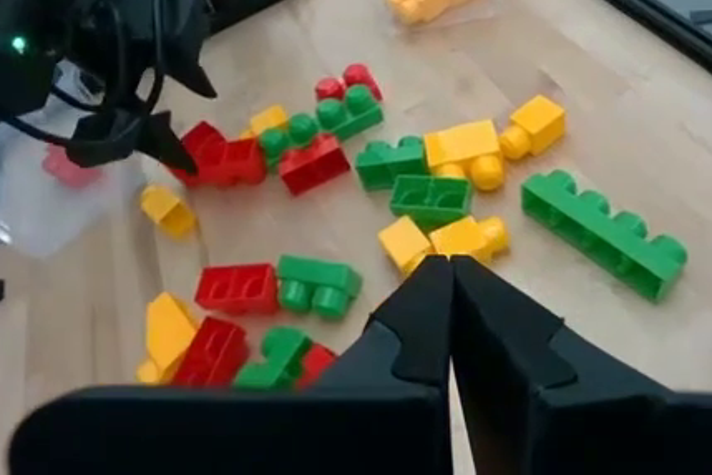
If a hook dragged the red block at (238, 286) horizontally until it lined up with the picture's centre, would it move right or left?
A) left B) right
B) right

If a curtain were drawn across the photo starting from the right edge, would the yellow block at (533, 133) be hidden before the centre is?
A) no B) yes
B) yes

Suppose the image is a map with north at the bottom. Is the yellow block at (533, 133) north of the green block at (643, 261)?
A) no B) yes
A) no

Would the yellow block at (533, 133) be left of centre in a horizontally flipped copy of this image?
A) no B) yes
B) yes

If the picture loses rows of pixels from its top, does the yellow block at (533, 133) outlast the red block at (238, 286)?
A) no B) yes
A) no

Turn the picture a quarter turn clockwise: would the green block at (643, 261) be below or above the red block at (238, 286)?
A) below B) above
A) below

